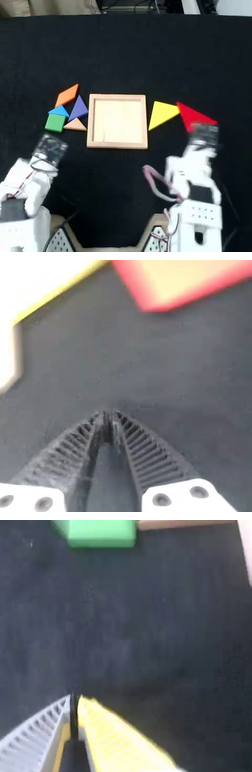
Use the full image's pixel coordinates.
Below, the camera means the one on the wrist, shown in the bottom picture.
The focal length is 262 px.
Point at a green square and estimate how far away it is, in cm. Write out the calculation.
Position in the image: (96, 532)
Edges: (61, 533), (136, 533)
Size in pixels = 136 − 61 = 75 px
Real size ≈ 3.9 cm
Distance = focal length × real size / size in pixels = 262 × 3.9 / 75 = 13.6 cm
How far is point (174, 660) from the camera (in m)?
0.126
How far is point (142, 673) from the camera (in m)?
0.127
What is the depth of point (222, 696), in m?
0.124
